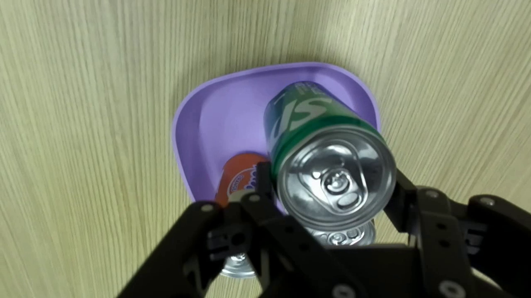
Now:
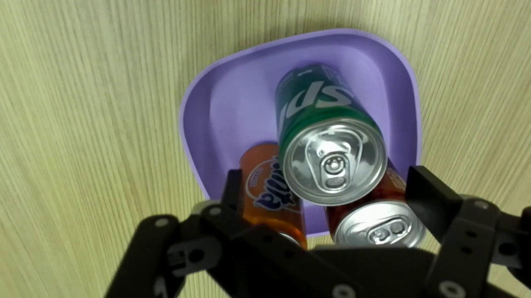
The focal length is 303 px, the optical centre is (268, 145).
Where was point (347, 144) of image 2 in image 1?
moved
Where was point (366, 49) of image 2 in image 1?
[339, 79]
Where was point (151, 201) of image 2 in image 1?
[138, 198]
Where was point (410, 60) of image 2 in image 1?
[376, 90]
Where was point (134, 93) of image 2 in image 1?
[132, 100]
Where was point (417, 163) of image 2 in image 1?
hidden
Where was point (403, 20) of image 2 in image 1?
[371, 56]
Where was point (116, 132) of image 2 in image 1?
[112, 133]
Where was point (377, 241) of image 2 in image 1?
[336, 244]
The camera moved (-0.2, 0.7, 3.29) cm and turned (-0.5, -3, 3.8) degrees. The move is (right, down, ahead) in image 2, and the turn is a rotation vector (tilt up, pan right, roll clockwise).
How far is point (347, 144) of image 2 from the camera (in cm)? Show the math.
Match in image 1: it moved, so can't triangulate
Depth: about 15.0 cm
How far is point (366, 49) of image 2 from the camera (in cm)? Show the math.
Match in image 1: (339, 79)
Lens distortion: small
Corrected for the turn = (339, 79) rotated by (0.5, 3, -3.8) degrees = (351, 70)
Shift in y = 70 - 49 = 21 px
Pixels from centre = 70 - 145 = -75 px
Depth = (focal length * move down - pixels from centre * move ahead) / shift = (303 * 0.7 - (-75) * 3.29) / 21 = (212.1 - (-246.75)) / 21 = 458.85 / 21 = 21.9 cm
